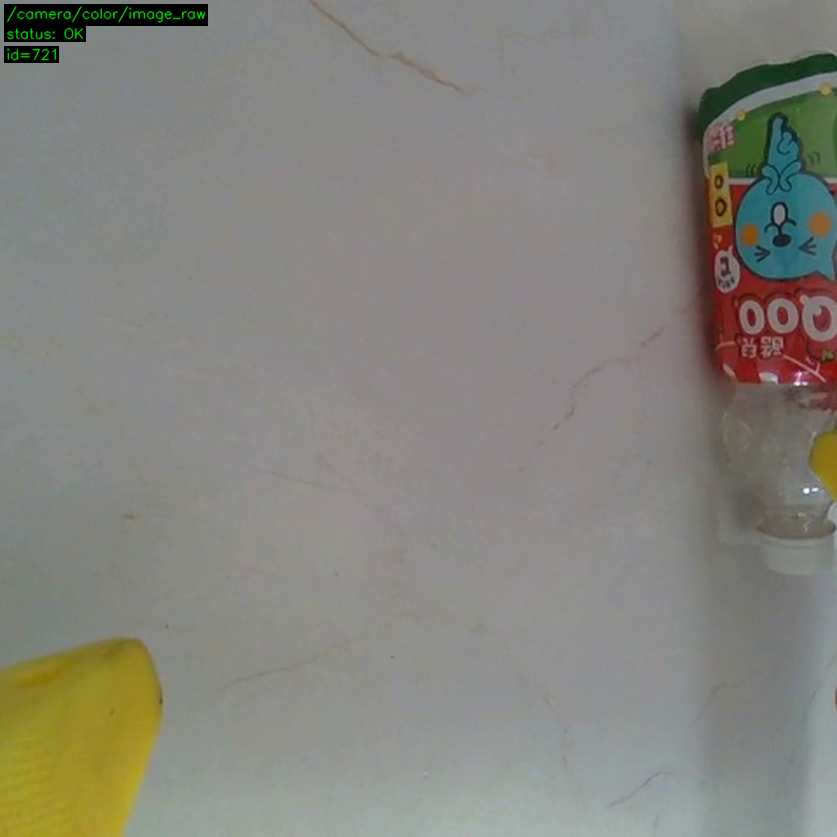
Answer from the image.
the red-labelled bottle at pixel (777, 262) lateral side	Right
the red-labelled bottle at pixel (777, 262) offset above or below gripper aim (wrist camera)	1.3 centimeters up
